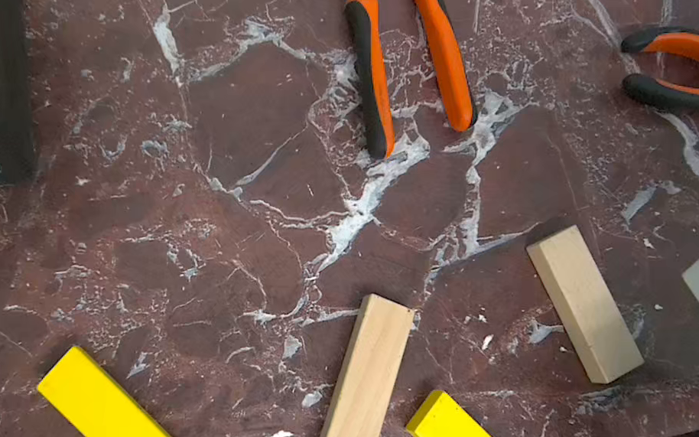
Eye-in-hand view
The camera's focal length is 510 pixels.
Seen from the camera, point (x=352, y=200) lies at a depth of thirty-four centimetres.
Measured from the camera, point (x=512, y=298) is thirty-six centimetres away.
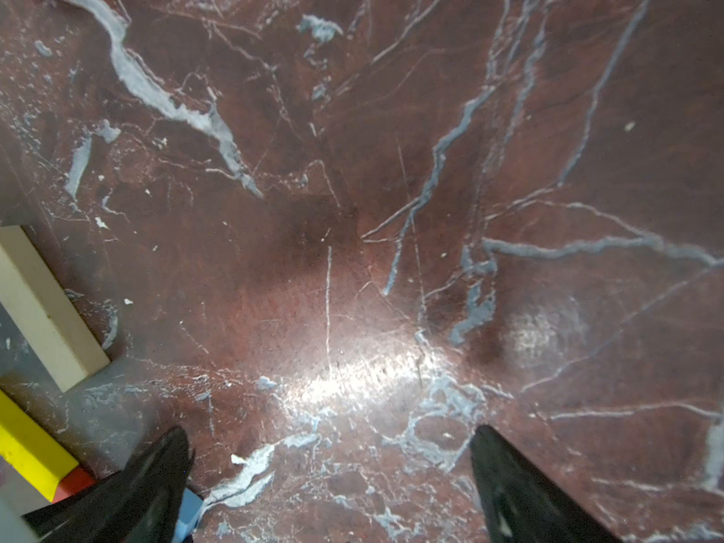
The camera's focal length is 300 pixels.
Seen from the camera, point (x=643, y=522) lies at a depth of thirteen centimetres.
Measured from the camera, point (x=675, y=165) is ten centimetres away.
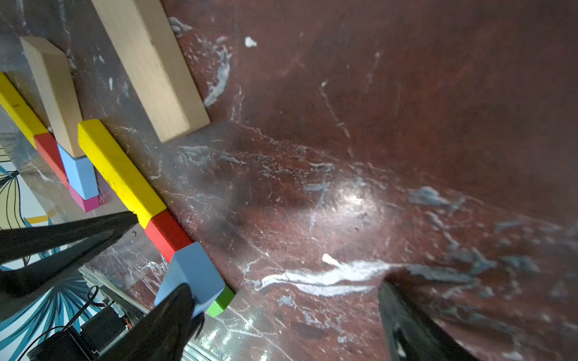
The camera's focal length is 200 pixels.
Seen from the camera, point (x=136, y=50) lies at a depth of nine centimetres.
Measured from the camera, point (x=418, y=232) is eight centimetres away.
